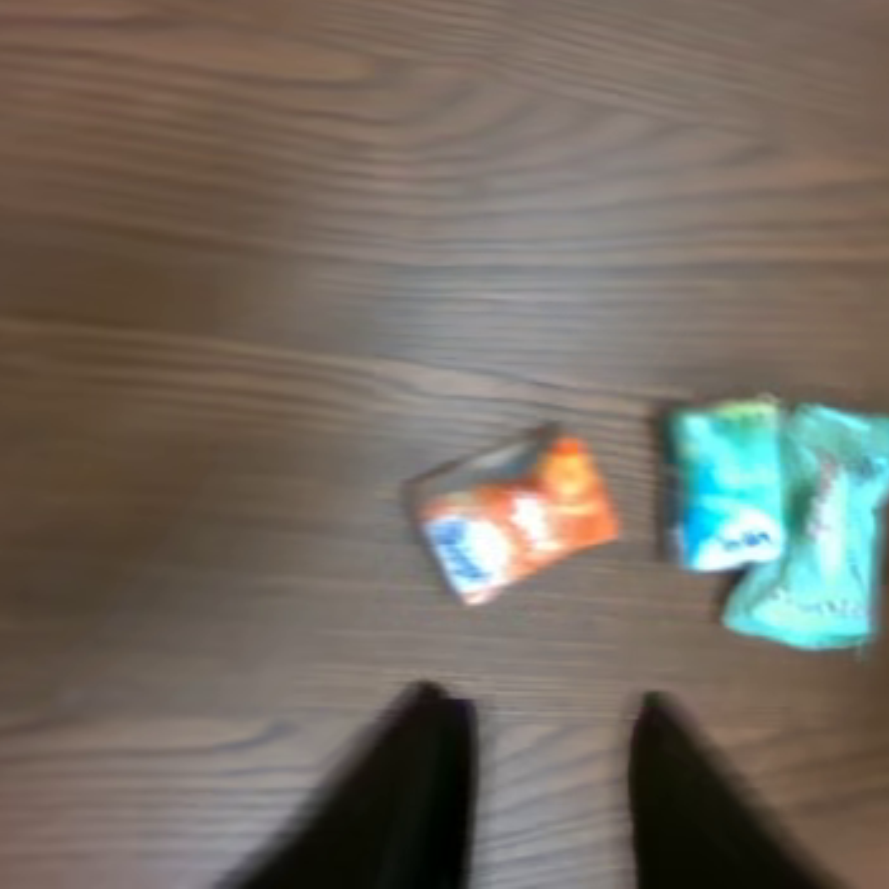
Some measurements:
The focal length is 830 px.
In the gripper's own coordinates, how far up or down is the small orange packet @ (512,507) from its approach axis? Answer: 10.3 centimeters down
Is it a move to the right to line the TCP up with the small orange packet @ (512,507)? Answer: no
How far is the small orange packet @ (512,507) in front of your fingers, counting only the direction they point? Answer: 21.9 centimeters
